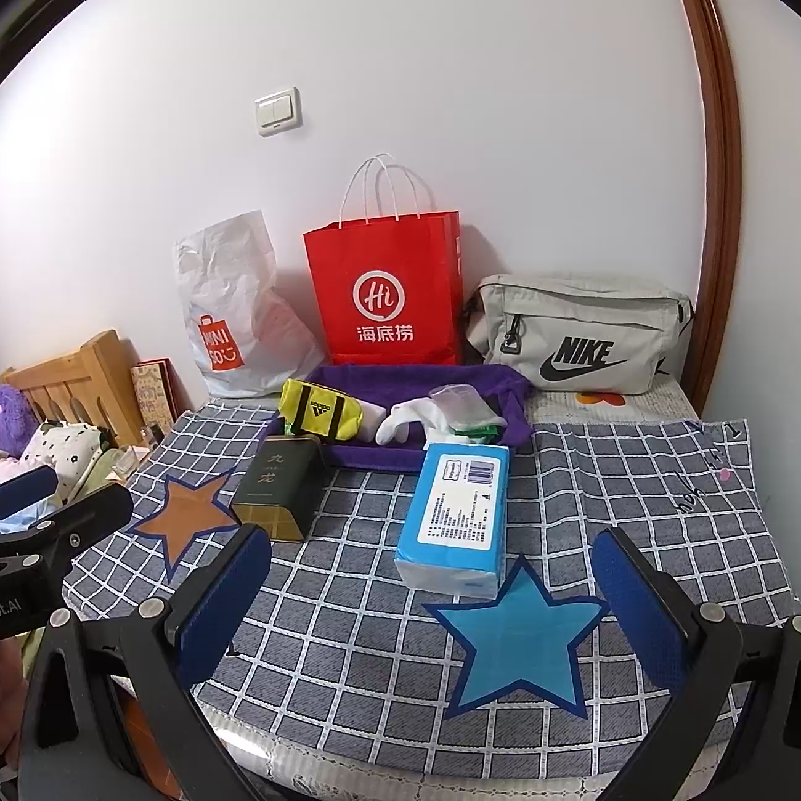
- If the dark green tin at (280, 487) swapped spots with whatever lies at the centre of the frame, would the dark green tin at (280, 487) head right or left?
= right
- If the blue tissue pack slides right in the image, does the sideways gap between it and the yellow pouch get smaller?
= no
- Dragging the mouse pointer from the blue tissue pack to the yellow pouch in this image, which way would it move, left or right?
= left
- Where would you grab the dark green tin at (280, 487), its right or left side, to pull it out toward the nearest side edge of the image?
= left
